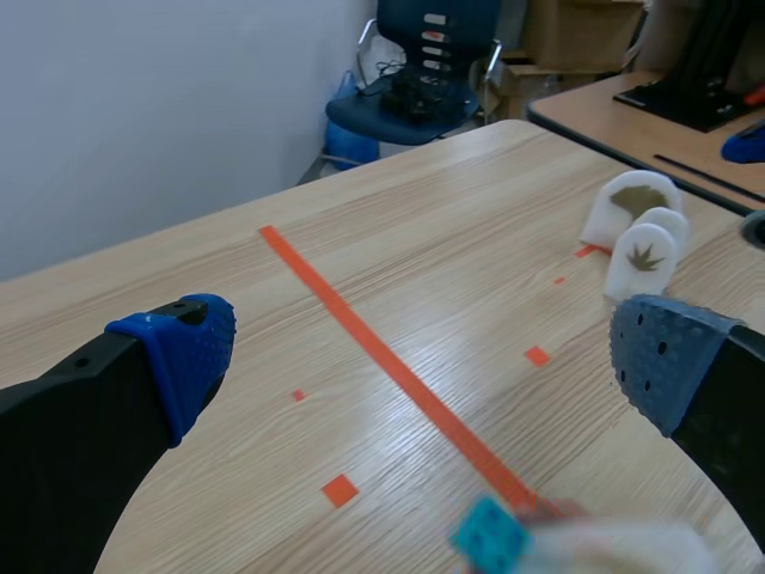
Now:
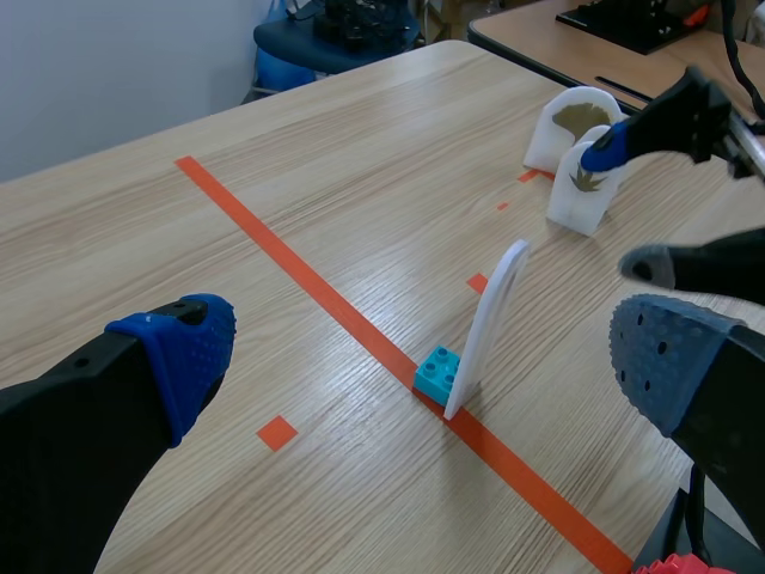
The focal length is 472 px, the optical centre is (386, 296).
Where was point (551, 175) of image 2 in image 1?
[608, 251]
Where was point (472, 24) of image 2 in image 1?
[531, 104]
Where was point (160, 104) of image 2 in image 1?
[239, 170]
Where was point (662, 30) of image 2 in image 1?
[722, 109]
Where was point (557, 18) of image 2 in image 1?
[614, 98]
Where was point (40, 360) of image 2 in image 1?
hidden
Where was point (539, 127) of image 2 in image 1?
[597, 206]
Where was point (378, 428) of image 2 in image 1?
[435, 494]
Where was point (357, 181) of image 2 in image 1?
[421, 252]
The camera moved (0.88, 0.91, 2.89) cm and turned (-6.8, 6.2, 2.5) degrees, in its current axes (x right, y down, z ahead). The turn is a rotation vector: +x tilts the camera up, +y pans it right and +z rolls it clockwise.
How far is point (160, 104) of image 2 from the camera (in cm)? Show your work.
Same point in image 1: (239, 170)
Lens distortion: small
With the camera's turn undone = (239, 170) rotated by (6.8, -6.2, -2.5) degrees = (166, 109)
Shift in x = 166 - 160 = 6 px, too small to triangulate
Depth ~ 130.6 cm
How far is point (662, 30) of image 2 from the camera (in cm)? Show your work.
Same point in image 1: (722, 109)
Lens distortion: small
With the camera's turn undone = (722, 109) rotated by (6.8, -6.2, -2.5) degrees = (657, 43)
Shift in y = 43 - 30 = 13 px
Pixels from centre = 43 - 296 = -253 px
Depth = (focal length * move down - pixels from centre * move ahead) / shift = (472 * 0.91 - (-253) * 2.89) / 13 = (429.52 - (-731.17)) / 13 = 1160.69 / 13 = 89.3 cm
